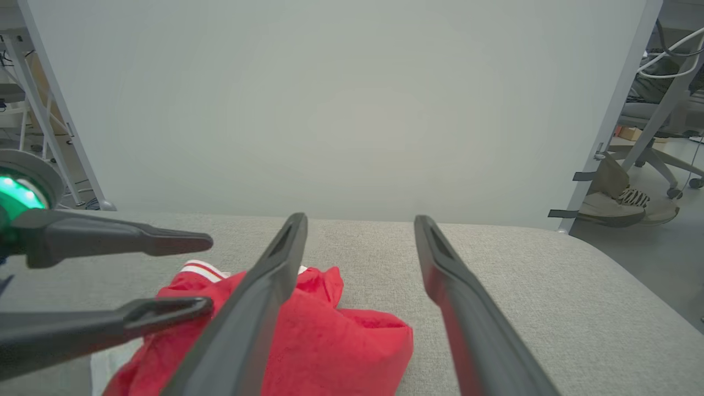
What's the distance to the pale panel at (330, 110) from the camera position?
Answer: It's about 55.2 cm away.
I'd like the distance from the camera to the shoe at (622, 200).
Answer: Close to 92.5 cm.
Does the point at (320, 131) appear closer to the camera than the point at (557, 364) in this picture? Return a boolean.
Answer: false
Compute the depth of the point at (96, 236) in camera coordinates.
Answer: Its depth is about 13.4 cm.
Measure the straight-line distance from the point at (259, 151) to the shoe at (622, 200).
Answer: It comes to 122.8 cm.
